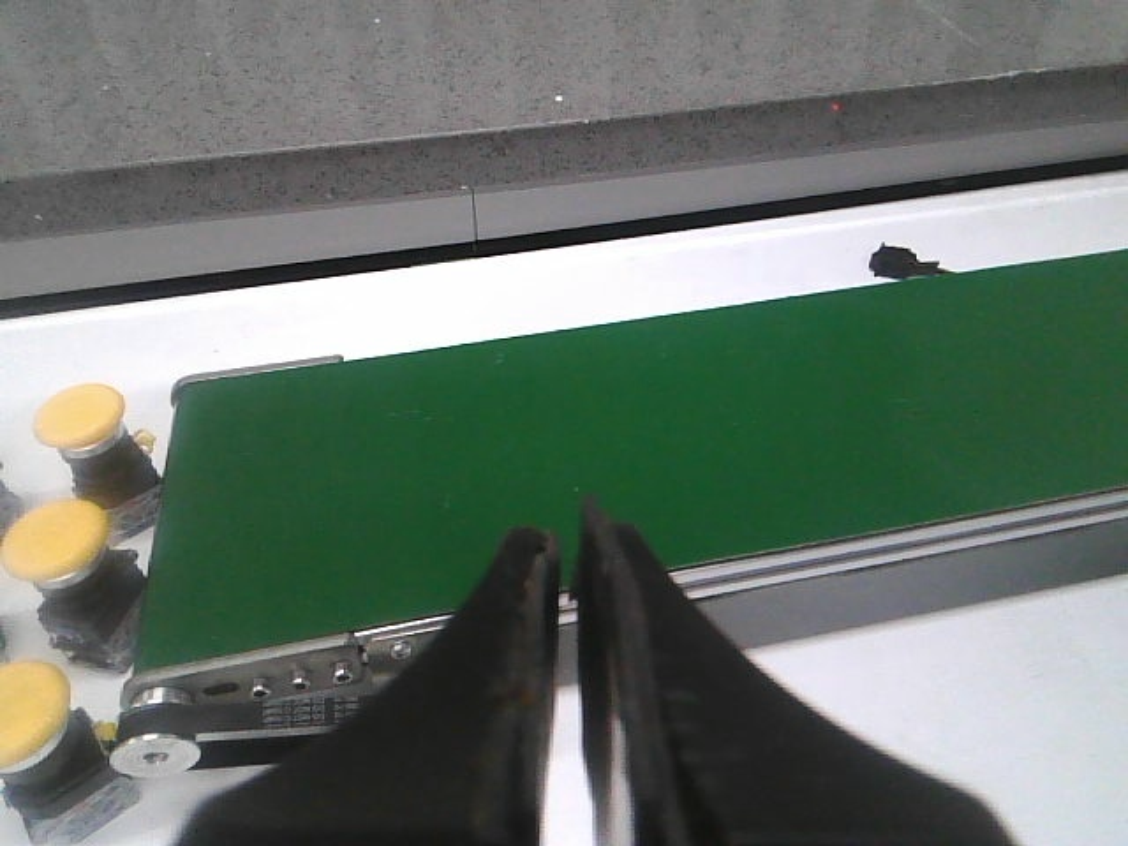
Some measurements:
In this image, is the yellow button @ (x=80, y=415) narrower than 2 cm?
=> no
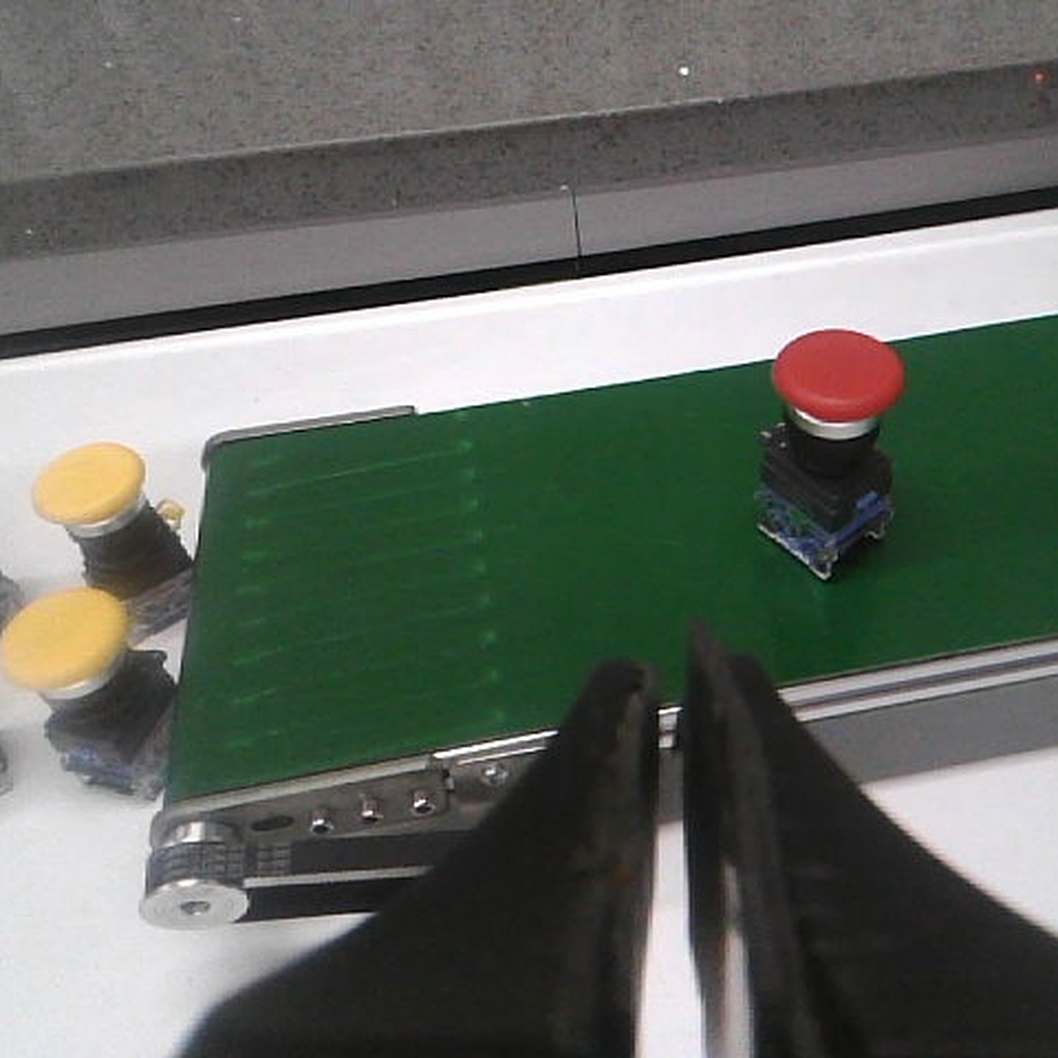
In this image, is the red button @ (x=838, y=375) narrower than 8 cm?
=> yes
